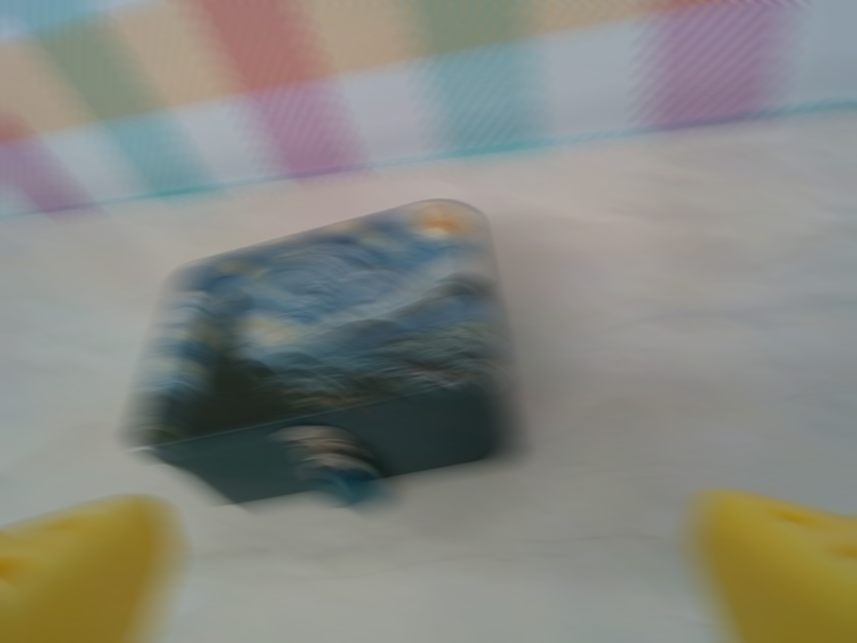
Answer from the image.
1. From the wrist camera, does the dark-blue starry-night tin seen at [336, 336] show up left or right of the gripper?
left
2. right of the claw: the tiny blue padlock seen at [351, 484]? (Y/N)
N
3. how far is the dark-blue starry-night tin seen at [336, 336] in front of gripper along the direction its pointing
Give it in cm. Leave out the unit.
15.7
